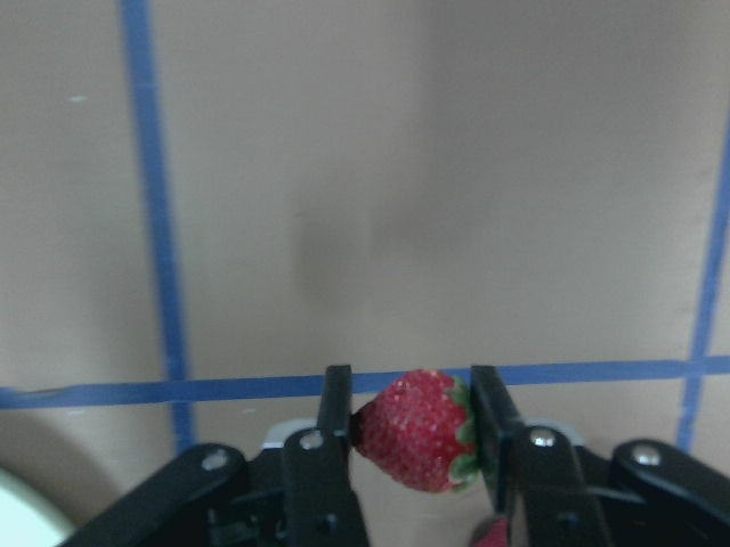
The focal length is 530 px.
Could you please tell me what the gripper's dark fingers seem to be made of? They seem to be made of black plastic, with metal screws.
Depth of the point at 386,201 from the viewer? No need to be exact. 209 millimeters.
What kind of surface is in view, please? A plain, light-coloured surface with blue lines
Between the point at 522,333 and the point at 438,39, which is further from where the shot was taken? The farther one is the point at 522,333.
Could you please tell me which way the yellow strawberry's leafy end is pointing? The strawberry in the gripper is actually red rather than yellow, and its leafy end points to the right.
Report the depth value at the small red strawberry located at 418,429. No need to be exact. Its depth is about 134 millimeters.
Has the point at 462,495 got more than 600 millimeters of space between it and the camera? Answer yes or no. No
